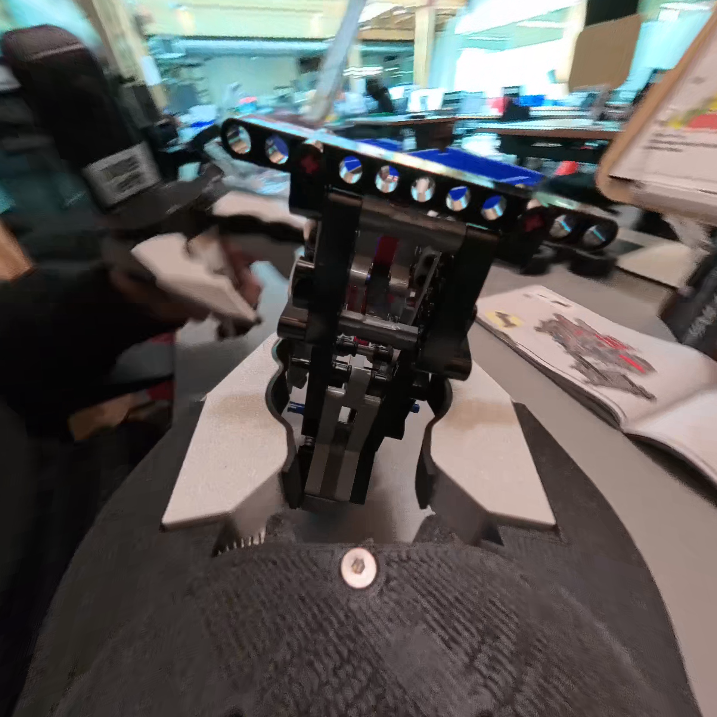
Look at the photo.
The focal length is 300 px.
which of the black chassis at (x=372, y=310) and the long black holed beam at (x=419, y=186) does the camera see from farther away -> the black chassis
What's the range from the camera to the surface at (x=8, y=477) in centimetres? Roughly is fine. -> 18 cm
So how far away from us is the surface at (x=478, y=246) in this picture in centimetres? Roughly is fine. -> 7 cm
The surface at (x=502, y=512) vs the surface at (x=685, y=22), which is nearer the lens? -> the surface at (x=502, y=512)
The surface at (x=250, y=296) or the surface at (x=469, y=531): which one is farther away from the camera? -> the surface at (x=250, y=296)
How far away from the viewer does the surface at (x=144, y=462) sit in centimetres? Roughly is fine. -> 7 cm
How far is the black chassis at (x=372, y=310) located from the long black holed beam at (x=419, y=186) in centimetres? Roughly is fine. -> 4 cm
